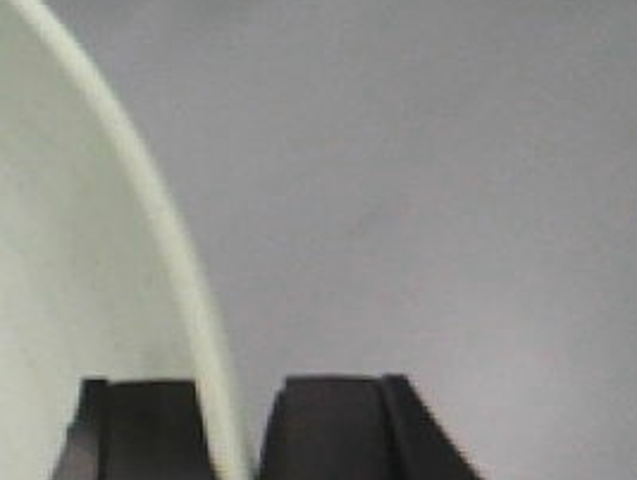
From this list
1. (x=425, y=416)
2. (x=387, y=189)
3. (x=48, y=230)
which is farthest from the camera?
(x=387, y=189)

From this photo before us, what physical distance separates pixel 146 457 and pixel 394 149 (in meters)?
1.750

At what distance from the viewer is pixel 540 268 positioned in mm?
1559

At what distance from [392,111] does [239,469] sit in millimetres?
1842

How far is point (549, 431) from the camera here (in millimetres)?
1354

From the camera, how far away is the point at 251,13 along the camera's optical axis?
2326 mm

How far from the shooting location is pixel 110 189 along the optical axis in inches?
5.63

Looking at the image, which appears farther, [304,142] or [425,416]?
[304,142]

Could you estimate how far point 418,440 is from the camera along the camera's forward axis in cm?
10.7

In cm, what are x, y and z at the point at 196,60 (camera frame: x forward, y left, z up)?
(222.5, 23.2, 34.0)

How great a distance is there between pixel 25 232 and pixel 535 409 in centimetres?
125.9

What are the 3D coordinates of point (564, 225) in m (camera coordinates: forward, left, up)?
(1.612, -0.327, 0.020)

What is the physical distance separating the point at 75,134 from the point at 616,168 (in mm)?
1593

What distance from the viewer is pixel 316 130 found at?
6.371ft

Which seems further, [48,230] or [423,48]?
[423,48]

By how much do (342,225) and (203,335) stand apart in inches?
63.51

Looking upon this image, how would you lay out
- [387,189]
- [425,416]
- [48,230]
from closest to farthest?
1. [425,416]
2. [48,230]
3. [387,189]

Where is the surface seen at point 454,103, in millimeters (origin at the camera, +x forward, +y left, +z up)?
(1902, -217, 218)

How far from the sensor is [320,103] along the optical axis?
200.3 centimetres

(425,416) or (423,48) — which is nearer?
(425,416)

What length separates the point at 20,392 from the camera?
17.3 centimetres

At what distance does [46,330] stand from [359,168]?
166.6 cm

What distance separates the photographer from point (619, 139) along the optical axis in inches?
67.80
